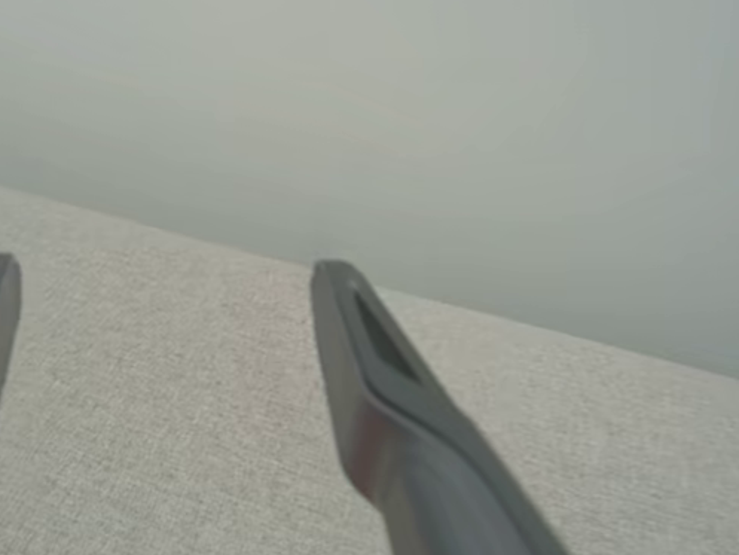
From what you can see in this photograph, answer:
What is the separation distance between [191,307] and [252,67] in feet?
0.883

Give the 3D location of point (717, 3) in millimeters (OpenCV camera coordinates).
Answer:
(207, -169, 512)

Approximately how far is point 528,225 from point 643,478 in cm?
27.0

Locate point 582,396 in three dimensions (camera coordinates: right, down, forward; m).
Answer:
(0.103, 0.060, 0.430)

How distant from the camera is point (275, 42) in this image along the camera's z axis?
578 millimetres

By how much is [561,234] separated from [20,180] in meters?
0.518

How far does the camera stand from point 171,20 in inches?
23.02

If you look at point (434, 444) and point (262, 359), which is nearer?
point (434, 444)

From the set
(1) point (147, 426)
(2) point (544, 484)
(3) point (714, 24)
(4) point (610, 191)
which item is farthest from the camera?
(4) point (610, 191)

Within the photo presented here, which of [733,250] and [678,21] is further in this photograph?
[733,250]

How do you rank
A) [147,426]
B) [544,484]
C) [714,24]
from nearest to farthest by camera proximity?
[147,426]
[544,484]
[714,24]

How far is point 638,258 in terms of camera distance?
0.620m

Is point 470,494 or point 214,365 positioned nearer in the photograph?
point 470,494

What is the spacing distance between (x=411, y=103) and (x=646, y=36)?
0.506 ft

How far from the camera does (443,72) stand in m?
0.567

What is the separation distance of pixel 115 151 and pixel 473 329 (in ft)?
1.284

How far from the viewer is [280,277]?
1.496 ft

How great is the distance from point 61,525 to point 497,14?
43.6 cm

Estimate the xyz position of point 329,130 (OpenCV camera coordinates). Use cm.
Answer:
(-3.2, -12.0, 61.2)

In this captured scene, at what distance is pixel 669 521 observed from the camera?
1.209ft

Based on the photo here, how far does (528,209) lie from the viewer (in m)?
0.615

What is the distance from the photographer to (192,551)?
0.933ft

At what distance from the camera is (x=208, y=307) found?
40.8cm
